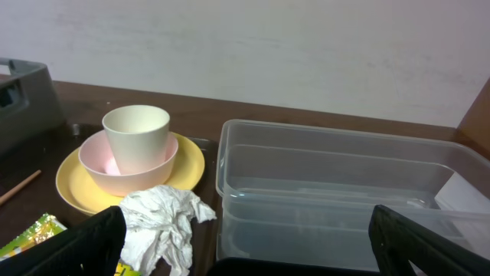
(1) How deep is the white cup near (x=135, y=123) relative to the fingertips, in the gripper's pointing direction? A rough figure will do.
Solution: Roughly 0.23 m.
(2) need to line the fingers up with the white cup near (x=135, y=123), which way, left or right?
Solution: Left.
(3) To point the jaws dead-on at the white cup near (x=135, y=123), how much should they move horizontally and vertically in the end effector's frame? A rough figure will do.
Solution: 0.14 m to the left / 0.05 m down.
